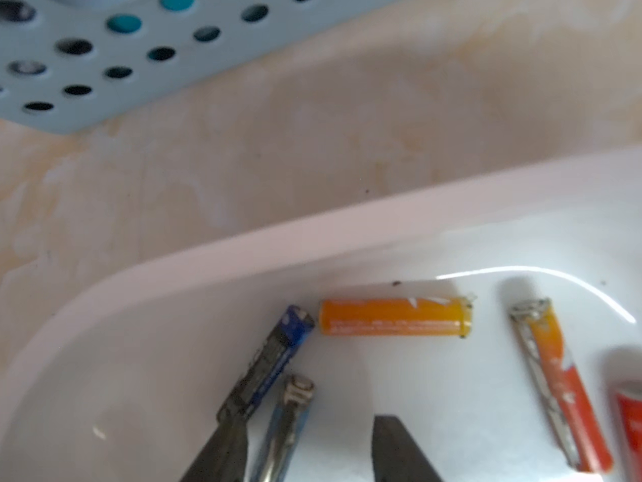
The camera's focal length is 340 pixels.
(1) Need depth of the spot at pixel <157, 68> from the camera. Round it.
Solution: around 10 cm
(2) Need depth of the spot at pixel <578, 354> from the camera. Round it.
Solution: around 10 cm
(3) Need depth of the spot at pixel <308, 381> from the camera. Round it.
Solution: around 11 cm
